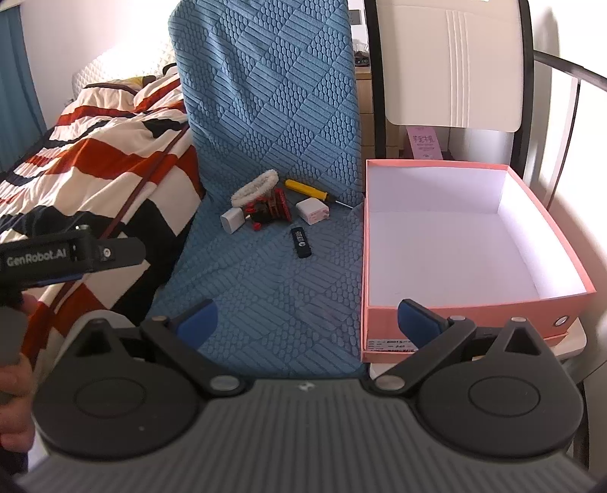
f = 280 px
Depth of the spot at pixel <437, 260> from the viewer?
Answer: Depth: 43.3 cm.
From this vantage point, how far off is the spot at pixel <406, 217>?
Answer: Around 51.0 cm.
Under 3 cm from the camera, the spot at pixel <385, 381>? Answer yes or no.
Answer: no
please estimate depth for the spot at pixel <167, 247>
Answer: It's roughly 53.1 cm from the lens.
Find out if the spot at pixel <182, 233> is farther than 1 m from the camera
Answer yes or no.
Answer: no
